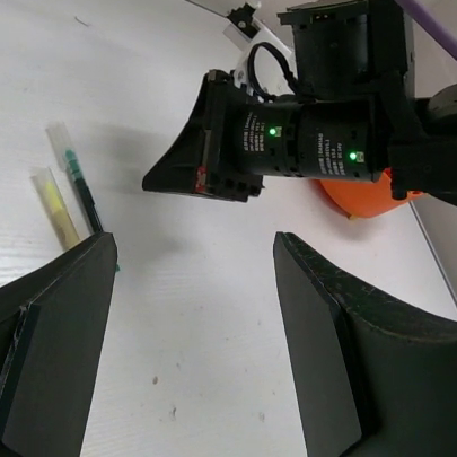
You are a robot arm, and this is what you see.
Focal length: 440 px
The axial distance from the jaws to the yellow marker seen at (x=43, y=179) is 153 mm.
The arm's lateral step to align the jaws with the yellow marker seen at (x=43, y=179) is 130 mm to the left.
